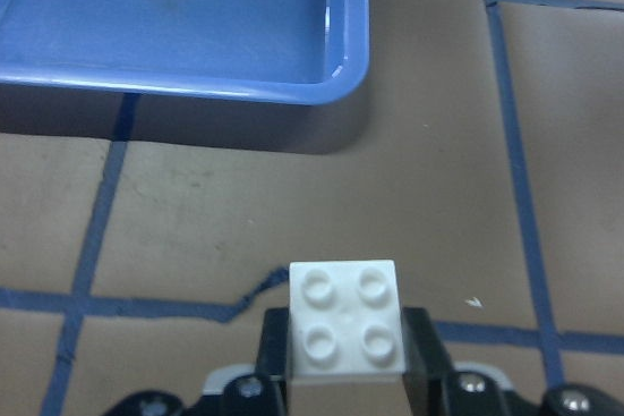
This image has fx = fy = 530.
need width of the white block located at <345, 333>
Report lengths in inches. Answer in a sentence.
The width of the white block located at <345, 333> is 1.2 inches.
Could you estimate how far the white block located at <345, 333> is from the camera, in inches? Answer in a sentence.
The white block located at <345, 333> has a depth from the camera of 5.9 inches.
